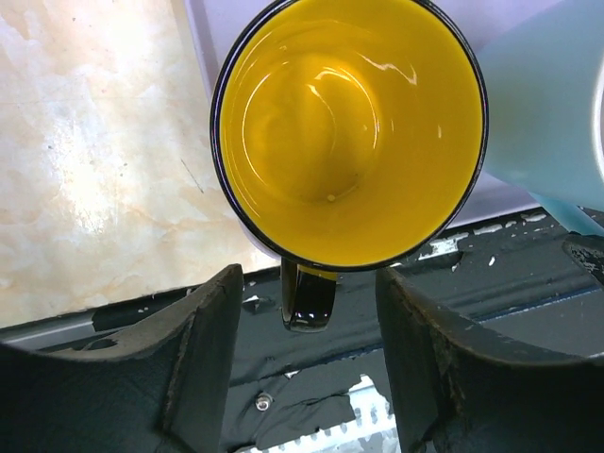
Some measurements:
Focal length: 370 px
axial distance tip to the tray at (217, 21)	10.2 centimetres
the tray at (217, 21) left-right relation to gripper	left
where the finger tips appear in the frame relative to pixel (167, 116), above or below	below
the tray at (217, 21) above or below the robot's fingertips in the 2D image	above
